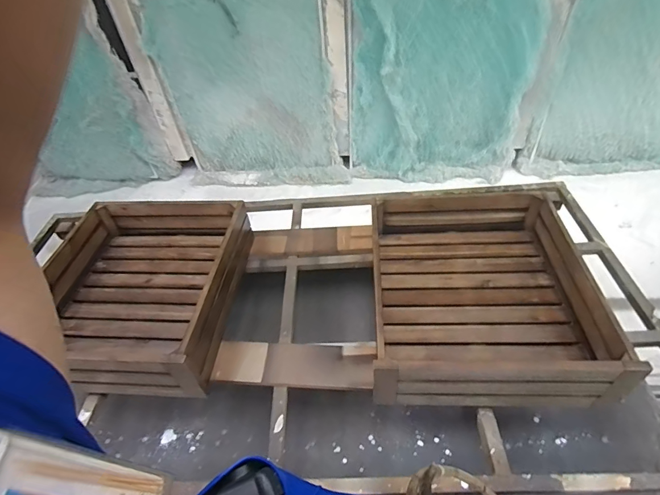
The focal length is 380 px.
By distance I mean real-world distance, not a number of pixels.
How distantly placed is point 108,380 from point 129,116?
188.6cm

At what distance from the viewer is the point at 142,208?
1.25 meters

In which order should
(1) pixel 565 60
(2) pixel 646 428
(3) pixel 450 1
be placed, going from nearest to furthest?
(2) pixel 646 428, (3) pixel 450 1, (1) pixel 565 60

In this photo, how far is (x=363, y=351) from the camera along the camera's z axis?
970 mm

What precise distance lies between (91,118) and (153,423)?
1704 mm

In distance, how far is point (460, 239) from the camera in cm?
118.9

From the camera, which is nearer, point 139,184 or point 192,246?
point 192,246

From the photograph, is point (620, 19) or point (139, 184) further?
point (139, 184)

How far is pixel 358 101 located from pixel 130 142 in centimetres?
142.7

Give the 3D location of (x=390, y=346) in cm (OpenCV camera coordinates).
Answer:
(14.8, 24.4, 95.1)

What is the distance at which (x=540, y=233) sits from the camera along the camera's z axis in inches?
43.88

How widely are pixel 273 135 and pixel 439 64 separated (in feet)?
3.36

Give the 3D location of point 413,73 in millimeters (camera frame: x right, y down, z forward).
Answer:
(441, -923, 2037)

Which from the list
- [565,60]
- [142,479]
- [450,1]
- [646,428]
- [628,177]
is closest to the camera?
[142,479]

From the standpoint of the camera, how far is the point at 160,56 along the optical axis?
2.09 metres

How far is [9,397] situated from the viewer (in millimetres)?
153

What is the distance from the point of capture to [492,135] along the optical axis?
2.25m

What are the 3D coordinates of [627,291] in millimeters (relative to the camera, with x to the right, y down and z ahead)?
(815, 119, 1056)

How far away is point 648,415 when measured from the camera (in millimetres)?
1024

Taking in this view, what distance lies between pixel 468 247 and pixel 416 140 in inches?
50.78

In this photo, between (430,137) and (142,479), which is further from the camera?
(430,137)

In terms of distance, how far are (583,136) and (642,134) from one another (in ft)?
0.95

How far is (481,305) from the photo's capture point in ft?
3.27
